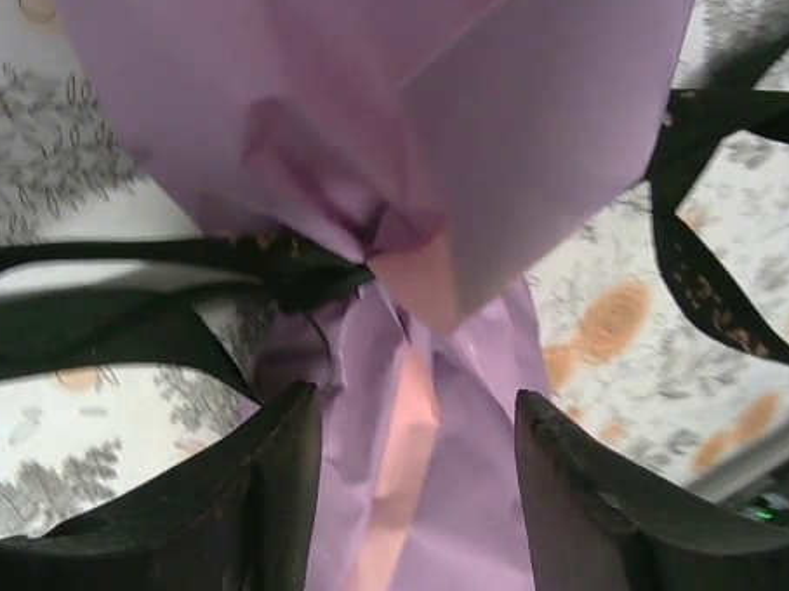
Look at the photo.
Query: Depth of the paper near (383, 70) from the viewer (inches)? No need to be exact. Number only.
Result: 5
